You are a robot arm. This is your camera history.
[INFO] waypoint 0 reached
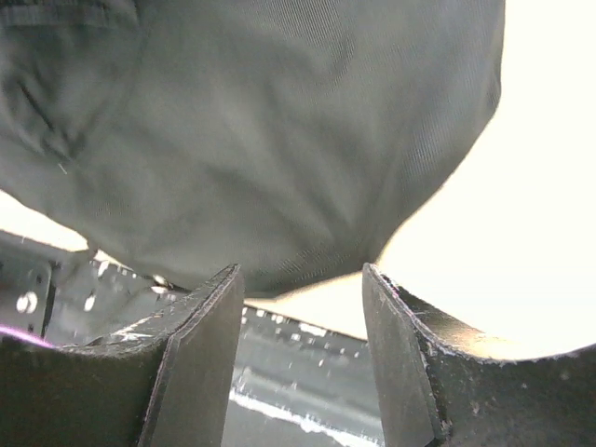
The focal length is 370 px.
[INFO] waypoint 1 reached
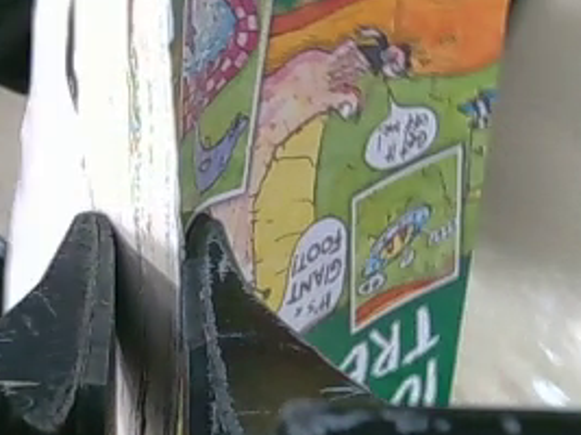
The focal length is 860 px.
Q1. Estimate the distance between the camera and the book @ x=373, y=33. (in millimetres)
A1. 176 mm

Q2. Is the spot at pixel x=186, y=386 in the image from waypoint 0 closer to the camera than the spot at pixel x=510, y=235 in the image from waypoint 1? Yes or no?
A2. Yes

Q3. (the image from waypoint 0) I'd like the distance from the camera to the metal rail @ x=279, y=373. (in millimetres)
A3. 246 mm

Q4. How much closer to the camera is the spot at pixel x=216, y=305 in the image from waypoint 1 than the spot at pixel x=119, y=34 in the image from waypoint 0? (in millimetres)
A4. 123 mm

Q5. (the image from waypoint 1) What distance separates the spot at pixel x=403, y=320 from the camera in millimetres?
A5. 214 mm

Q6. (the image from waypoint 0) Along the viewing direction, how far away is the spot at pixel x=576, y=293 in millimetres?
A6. 203 mm

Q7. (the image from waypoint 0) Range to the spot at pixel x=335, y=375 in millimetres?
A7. 237 mm

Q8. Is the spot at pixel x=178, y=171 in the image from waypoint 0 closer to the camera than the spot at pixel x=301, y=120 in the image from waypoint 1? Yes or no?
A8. No

